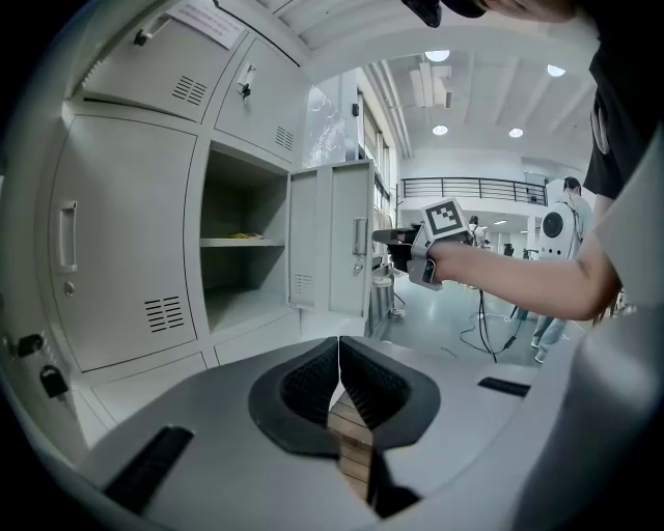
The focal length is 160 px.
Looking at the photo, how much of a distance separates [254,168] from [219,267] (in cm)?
46.7

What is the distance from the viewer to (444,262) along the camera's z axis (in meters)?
0.236

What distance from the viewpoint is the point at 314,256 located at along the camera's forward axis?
47.4cm

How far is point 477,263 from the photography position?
0.203 meters

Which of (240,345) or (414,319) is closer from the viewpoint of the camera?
(240,345)

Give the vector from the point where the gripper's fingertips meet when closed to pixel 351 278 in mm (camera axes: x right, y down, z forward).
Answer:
(43, -7, 348)

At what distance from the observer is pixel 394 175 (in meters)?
5.071

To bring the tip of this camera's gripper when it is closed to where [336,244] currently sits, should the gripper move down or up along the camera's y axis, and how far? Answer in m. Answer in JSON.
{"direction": "up", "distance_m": 0.108}

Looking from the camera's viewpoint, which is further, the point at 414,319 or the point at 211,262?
the point at 414,319

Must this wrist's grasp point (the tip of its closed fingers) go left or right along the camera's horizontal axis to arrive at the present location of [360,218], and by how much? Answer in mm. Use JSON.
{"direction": "right", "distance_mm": 68}

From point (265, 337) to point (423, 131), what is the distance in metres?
7.324

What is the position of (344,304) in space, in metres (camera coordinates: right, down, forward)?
(0.034, 0.129, 0.471)

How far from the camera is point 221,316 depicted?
361 millimetres

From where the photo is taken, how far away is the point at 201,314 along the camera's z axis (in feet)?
0.855

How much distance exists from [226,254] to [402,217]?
6.337m

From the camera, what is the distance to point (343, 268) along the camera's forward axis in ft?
1.509

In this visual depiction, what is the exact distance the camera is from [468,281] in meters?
0.216

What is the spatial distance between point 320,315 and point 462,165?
7.208 metres

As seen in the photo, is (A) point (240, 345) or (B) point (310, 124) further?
(B) point (310, 124)

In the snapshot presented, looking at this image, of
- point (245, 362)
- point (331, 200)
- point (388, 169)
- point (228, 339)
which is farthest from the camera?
point (388, 169)

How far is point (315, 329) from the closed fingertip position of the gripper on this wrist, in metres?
0.492

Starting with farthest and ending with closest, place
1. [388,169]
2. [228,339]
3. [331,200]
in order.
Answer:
[388,169], [331,200], [228,339]

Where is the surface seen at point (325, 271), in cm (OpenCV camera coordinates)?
(-2.6, 2.6, 47.0)

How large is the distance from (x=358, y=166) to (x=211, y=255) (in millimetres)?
676

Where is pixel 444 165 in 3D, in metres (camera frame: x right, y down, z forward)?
(4.197, -3.702, 4.641)

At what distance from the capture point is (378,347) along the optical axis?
0.086 metres

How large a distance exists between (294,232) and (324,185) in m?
0.173
